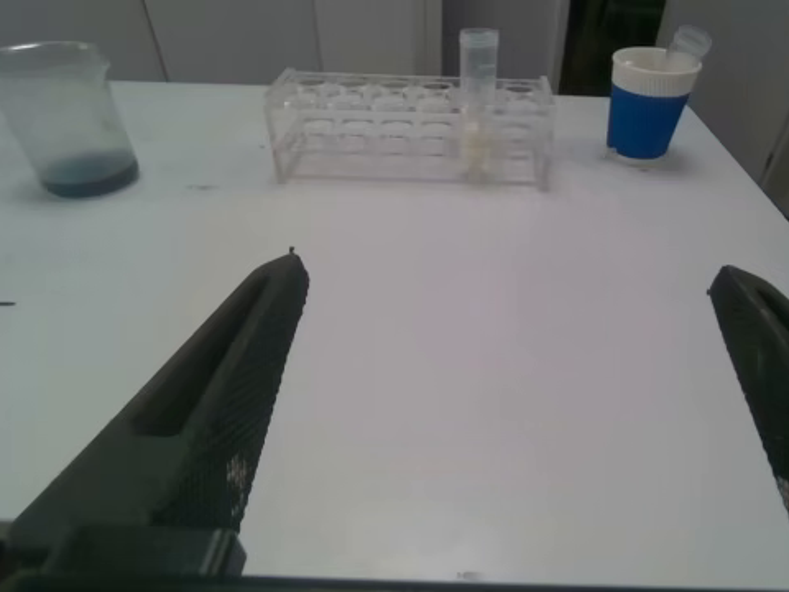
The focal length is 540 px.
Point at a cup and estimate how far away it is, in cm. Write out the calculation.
Location: (653, 81)
Endpoints: (620, 159), (662, 48)
Span in the image = √((662 - 620)² + (159 - 48)²) = 119 px
True span ≈ 10.7 cm
Distance = focal length · true span / span in the image = 540 · 10.7 / 119 = 48.6 cm
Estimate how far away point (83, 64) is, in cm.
39.2
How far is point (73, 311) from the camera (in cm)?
33.1
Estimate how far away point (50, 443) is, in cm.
25.8
